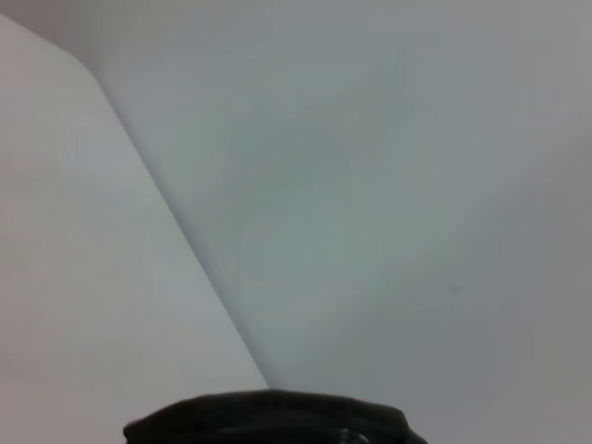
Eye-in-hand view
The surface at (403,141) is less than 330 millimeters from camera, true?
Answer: No
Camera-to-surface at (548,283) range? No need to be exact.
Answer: That's 494 millimeters.
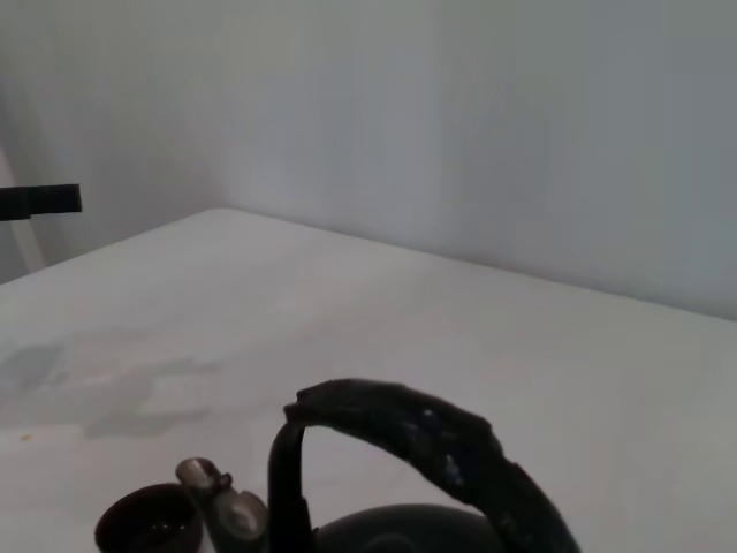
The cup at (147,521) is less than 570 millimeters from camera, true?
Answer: Yes
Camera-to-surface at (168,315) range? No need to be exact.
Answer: That's 675 millimeters.
